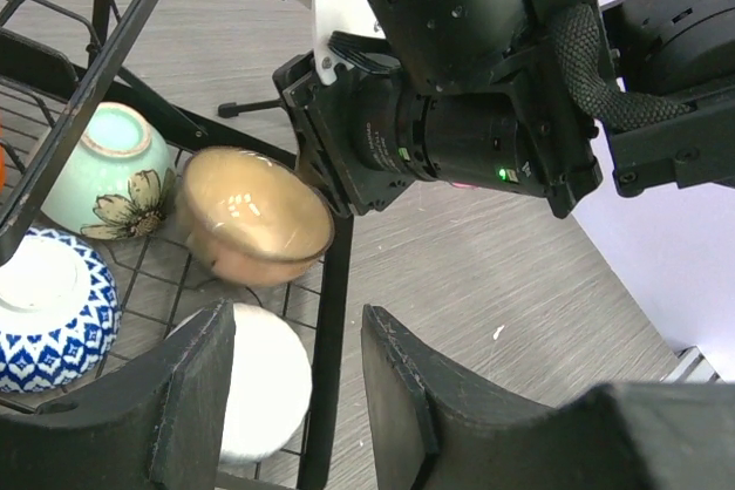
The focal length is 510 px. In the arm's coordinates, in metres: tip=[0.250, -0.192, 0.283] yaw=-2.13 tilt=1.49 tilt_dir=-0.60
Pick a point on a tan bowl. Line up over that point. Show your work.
Tan bowl: pixel (254, 218)
Going straight down, the gripper lands at: (148, 480)
Gap right in the picture ≈ 0.048 m
Gap up in the picture ≈ 0.206 m
Picture right, in the arm's axes = (cos(yaw), sin(yaw)) = (cos(-2.13), sin(-2.13)) = (-0.531, -0.848)
Picture up, in the arm's axes = (-sin(yaw), cos(yaw)) = (0.848, -0.531)
Move = gap right × picture right + gap up × picture up = 0.048 × (-0.531, -0.848) + 0.206 × (0.848, -0.531) = (0.149, -0.150) m
Goal = tip + move = (0.250, -0.192) + (0.149, -0.150) = (0.399, -0.342) m
Distance to move = √(0.149² + (-0.150)²) = 0.211 m
Lined up already (within 0.02 m)? 0.211 ≥ 0.02, so no
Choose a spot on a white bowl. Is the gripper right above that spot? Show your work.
White bowl: pixel (269, 402)
Going straight down, the gripper lands at: (148, 480)
Gap right in the picture ≈ 0.058 m
Gap up in the picture ≈ 0.037 m
Picture right, in the arm's axes = (cos(yaw), sin(yaw)) = (cos(-2.13), sin(-2.13)) = (-0.531, -0.848)
Picture up, in the arm's axes = (-sin(yaw), cos(yaw)) = (0.848, -0.531)
Move = gap right × picture right + gap up × picture up = 0.058 × (-0.531, -0.848) + 0.037 × (0.848, -0.531) = (0.001, -0.069) m
Goal = tip + move = (0.250, -0.192) + (0.001, -0.069) = (0.251, -0.261) m
Distance to move = √(0.001² + (-0.069)²) = 0.069 m
Lined up (within 0.02 m)? 0.069 ≥ 0.02, so no
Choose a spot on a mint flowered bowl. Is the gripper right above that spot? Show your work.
Mint flowered bowl: pixel (109, 198)
Going straight down, the gripper lands at: (148, 480)
Gap right in the picture ≈ -0.069 m
Gap up in the picture ≈ 0.178 m
Picture right, in the arm's axes = (cos(yaw), sin(yaw)) = (cos(-2.13), sin(-2.13)) = (-0.531, -0.848)
Picture up, in the arm's axes = (-sin(yaw), cos(yaw)) = (0.848, -0.531)
Move = gap right × picture right + gap up × picture up = -0.069 × (-0.531, -0.848) + 0.178 × (0.848, -0.531) = (0.188, -0.036) m
Goal = tip + move = (0.250, -0.192) + (0.188, -0.036) = (0.438, -0.228) m
Distance to move = √(0.188² + (-0.036)²) = 0.191 m
Lined up (within 0.02 m)? 0.191 ≥ 0.02, so no
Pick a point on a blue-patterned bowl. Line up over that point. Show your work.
Blue-patterned bowl: pixel (29, 314)
Going straight down, the gripper lands at: (148, 480)
Gap right in the picture ≈ -0.094 m
Gap up in the picture ≈ 0.072 m
Picture right, in the arm's axes = (cos(yaw), sin(yaw)) = (cos(-2.13), sin(-2.13)) = (-0.531, -0.848)
Picture up, in the arm's axes = (-sin(yaw), cos(yaw)) = (0.848, -0.531)
Move = gap right × picture right + gap up × picture up = -0.094 × (-0.531, -0.848) + 0.072 × (0.848, -0.531) = (0.111, 0.041) m
Goal = tip + move = (0.250, -0.192) + (0.111, 0.041) = (0.361, -0.151) m
Distance to move = √(0.111² + 0.041²) = 0.118 m
Lined up already (within 0.02 m)? 0.118 ≥ 0.02, so no
